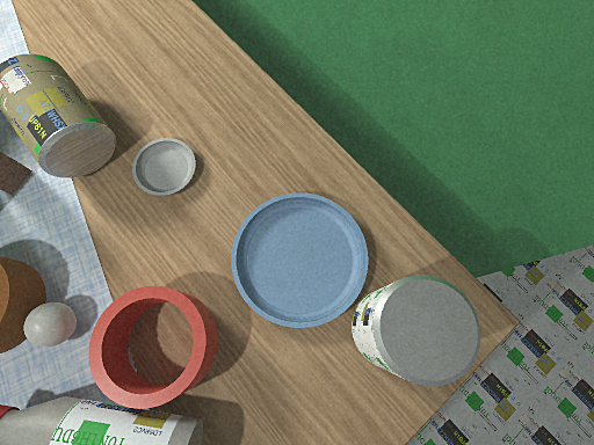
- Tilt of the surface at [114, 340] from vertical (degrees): 0
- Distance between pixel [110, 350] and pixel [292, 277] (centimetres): 17.4
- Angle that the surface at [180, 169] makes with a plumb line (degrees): 90
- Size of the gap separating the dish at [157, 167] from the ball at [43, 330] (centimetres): 13.0
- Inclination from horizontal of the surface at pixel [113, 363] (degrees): 90
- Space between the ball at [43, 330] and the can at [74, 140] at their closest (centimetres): 12.4
